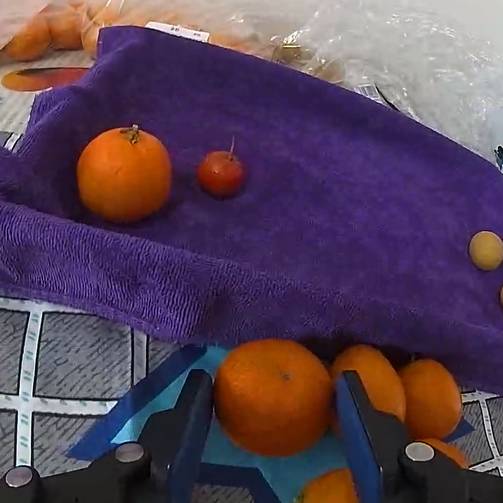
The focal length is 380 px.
Would a depth camera at this viewpoint give the large orange mandarin seen at (273, 391) a lesser depth reading than the small red fruit seen at (219, 174)? -> Yes.
Rotating the image by a half turn, which half holds the purple towel seen at (356, 216), right or left? -> Left.
